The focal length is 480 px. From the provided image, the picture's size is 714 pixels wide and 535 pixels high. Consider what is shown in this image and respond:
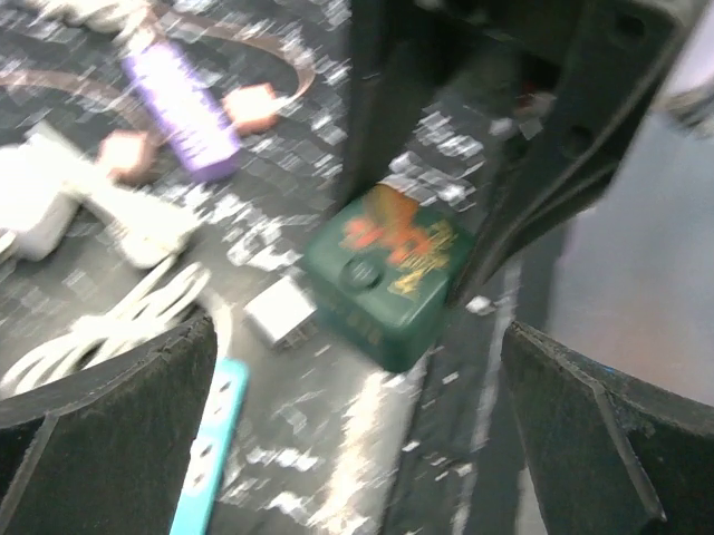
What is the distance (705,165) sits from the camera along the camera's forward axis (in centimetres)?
73.3

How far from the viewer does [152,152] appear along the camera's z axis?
46.6 centimetres

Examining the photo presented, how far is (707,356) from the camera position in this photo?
22.41 inches

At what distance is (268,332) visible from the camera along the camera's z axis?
0.422 meters

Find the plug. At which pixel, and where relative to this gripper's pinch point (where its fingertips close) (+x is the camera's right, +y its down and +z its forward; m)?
[26,206], offset (-0.260, -0.067, 0.231)

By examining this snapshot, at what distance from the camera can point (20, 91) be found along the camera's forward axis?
0.484m

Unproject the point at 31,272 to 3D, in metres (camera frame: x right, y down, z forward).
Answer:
(-0.277, 0.004, 0.411)

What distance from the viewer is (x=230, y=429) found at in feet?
1.217

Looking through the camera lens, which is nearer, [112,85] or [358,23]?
[358,23]

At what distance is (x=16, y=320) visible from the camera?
1.286 ft

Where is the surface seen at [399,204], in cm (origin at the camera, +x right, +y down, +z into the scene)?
(1.8, -2.6, 19.6)

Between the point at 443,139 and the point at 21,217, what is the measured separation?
1.488 ft

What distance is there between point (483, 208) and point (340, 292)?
0.433 meters

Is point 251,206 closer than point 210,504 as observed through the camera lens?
No

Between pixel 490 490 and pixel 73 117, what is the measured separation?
541mm

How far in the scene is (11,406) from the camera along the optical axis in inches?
3.20

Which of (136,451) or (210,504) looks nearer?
(136,451)

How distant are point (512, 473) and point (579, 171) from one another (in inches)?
14.62
